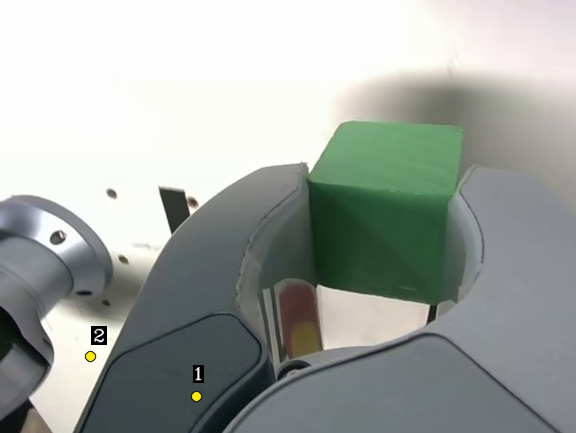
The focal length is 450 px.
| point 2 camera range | 49.0 cm |
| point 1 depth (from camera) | 6.4 cm |
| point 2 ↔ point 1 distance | 48.4 cm |
